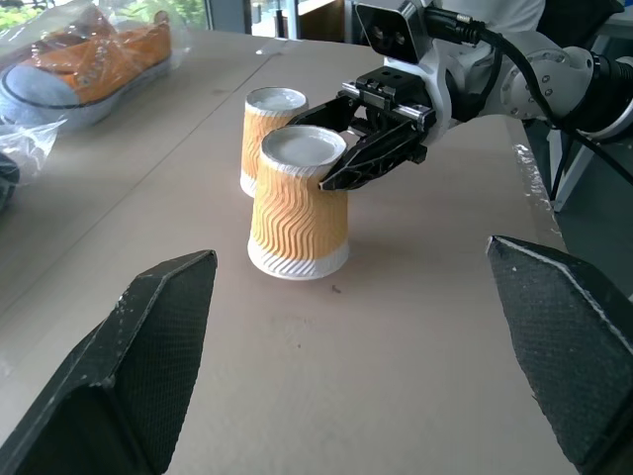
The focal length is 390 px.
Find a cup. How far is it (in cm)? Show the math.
Position in the image: (298, 242)
Opposite edges: (298, 126), (298, 279)
Span in the image = 279 - 126 = 153 px
True span ≈ 10.8 cm
Depth = focal length * true span / span in the image = 390 * 10.8 / 153 = 27.5 cm
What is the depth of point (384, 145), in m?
0.258
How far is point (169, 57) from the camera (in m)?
0.563
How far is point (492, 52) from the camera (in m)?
0.287
